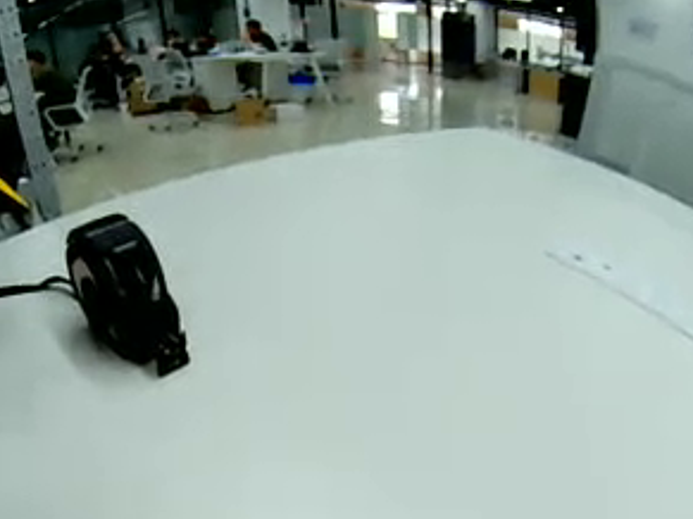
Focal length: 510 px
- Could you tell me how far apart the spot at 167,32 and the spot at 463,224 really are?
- 5.74 metres
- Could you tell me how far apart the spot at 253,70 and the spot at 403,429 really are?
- 5.07 metres
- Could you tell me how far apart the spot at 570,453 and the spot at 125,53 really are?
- 5.90 metres
